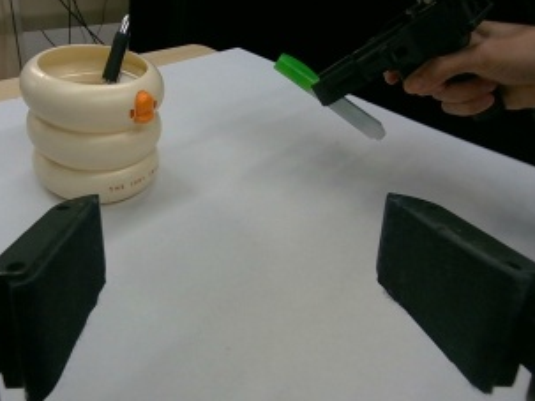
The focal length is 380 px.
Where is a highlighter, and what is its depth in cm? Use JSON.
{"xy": [297, 73], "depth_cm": 34.7}
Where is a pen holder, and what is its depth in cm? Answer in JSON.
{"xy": [92, 128], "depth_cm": 25.9}
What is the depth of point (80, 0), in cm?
164.2
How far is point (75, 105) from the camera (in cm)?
25.0
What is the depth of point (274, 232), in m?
0.311
